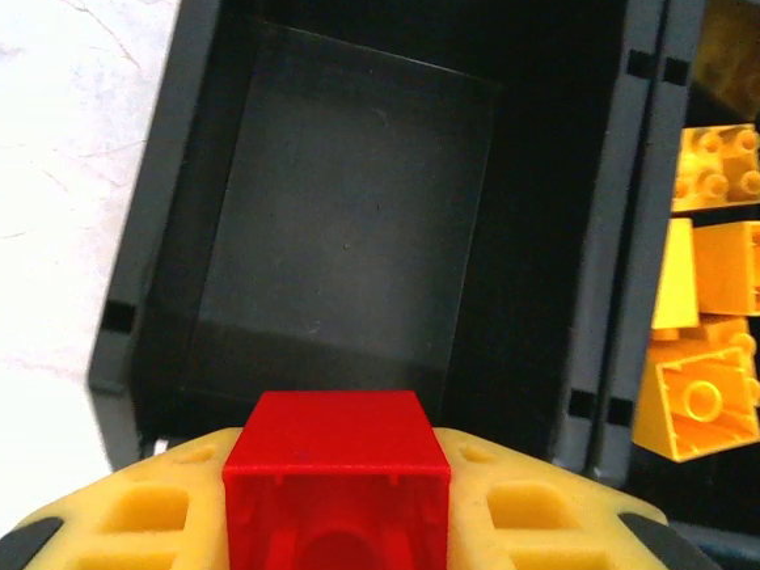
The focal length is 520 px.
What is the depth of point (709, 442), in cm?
16.9
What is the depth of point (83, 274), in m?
0.190
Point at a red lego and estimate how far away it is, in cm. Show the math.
Position in the image: (337, 468)
Edges: (224, 484), (448, 484)
Size in the image = 448 − 224 = 224 px
Physical size ≈ 2.8 cm
Depth = focal length × physical size ÷ size in the image = 520 × 2.8 ÷ 224 = 6.5 cm
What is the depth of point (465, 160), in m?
0.207
